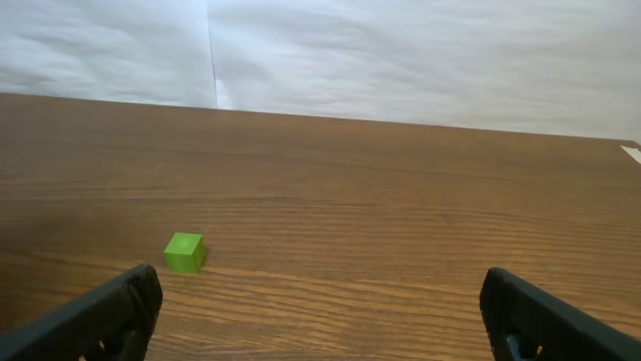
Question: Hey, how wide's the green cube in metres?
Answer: Something like 0.035 meters.

